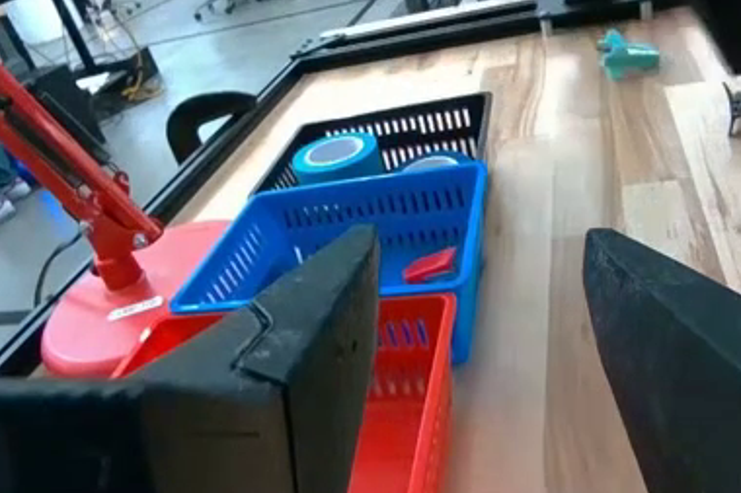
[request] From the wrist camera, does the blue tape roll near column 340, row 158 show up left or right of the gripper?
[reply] Left!
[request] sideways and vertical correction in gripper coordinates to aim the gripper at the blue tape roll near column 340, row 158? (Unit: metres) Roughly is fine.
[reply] The gripper should go 0.07 metres to the left and 0.09 metres down.
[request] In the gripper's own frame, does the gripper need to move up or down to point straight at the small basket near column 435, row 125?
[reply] In the gripper's frame, the vertical direction toward the small basket near column 435, row 125 is down.
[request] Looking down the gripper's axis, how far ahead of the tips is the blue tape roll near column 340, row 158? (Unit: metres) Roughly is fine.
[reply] Something like 0.31 metres.
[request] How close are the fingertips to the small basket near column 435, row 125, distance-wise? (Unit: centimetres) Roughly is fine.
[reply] Roughly 38 centimetres.
